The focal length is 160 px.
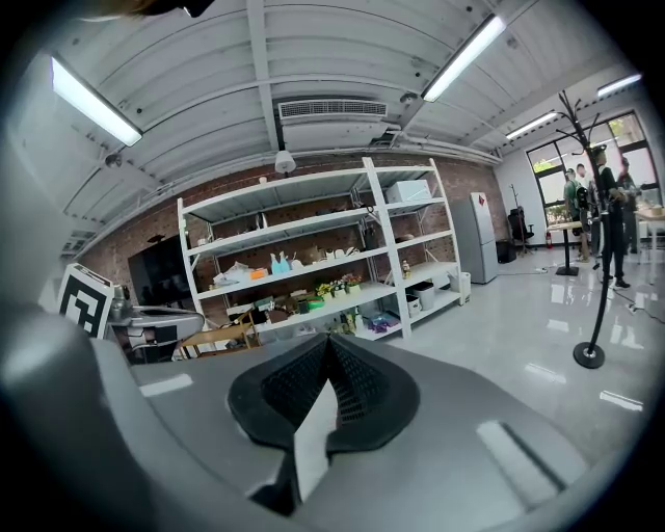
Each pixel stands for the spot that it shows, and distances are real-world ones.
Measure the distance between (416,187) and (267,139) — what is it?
2.039 m

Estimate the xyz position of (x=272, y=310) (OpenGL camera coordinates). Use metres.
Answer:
(-0.502, -0.390, -1.278)

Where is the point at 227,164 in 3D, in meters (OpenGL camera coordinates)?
(-1.354, 1.310, -1.612)

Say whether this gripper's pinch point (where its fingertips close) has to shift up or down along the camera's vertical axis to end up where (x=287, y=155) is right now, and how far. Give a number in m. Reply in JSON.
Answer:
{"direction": "up", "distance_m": 1.133}

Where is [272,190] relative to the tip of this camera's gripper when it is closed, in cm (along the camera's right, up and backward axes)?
(-55.9, 77.8, -128.3)

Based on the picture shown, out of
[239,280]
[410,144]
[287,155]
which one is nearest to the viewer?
[287,155]

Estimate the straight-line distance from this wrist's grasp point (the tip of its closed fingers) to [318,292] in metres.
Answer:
1.565

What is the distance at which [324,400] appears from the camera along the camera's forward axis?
3.227ft

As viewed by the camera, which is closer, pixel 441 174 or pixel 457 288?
pixel 457 288

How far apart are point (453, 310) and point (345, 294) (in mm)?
1441

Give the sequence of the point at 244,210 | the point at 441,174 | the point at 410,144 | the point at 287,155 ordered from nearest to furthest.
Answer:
the point at 287,155
the point at 244,210
the point at 410,144
the point at 441,174

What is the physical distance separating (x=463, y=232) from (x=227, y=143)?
3.749 metres

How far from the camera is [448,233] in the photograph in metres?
1.605

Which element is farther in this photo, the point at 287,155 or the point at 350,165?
the point at 350,165

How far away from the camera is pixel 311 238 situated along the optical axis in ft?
6.407

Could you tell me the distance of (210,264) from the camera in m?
1.755

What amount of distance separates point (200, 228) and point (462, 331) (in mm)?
3337

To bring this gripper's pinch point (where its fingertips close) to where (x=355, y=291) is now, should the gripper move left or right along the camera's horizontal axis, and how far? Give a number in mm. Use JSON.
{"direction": "right", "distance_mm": 274}

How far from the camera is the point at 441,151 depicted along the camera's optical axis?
2.097 meters

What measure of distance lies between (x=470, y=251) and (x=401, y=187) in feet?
5.639

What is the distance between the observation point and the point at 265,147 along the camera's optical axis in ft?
6.084

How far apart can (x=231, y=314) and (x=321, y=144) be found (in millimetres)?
2382

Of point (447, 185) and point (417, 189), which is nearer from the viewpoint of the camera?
point (417, 189)

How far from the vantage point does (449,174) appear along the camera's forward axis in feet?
7.894

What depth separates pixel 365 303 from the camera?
205.8cm

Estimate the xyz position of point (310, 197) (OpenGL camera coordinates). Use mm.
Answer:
(-263, 851, -1882)

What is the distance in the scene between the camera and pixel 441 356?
1.051m
